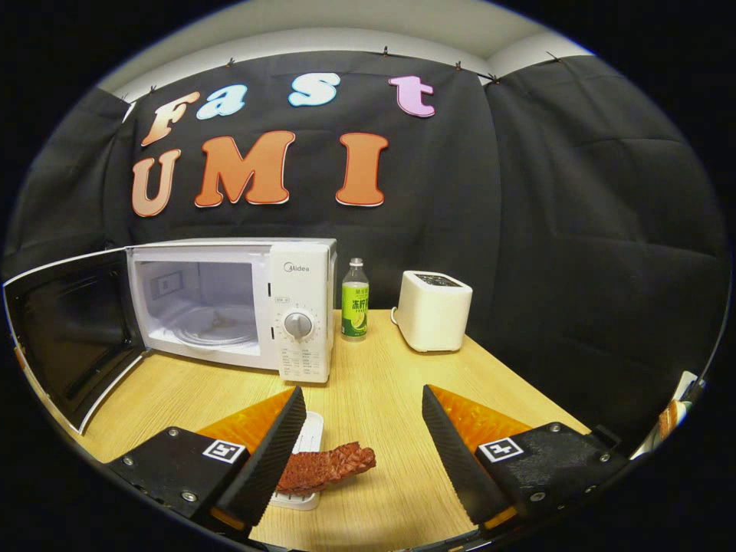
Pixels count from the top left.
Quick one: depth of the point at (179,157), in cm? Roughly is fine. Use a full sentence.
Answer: From the viewpoint of this photo, the point at (179,157) is 57cm away.
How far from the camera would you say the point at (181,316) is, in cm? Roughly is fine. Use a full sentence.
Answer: The point at (181,316) lies at roughly 44cm from the camera.
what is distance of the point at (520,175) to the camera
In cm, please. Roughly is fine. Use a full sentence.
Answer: The estimated depth of the point at (520,175) from the camera is 68cm.
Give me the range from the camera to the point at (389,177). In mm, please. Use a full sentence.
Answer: The z-distance from the camera to the point at (389,177) is 699mm.
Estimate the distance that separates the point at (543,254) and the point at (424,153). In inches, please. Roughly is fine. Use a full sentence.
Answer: Going straight from the point at (543,254) to the point at (424,153) covers 21in.
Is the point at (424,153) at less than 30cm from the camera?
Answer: no
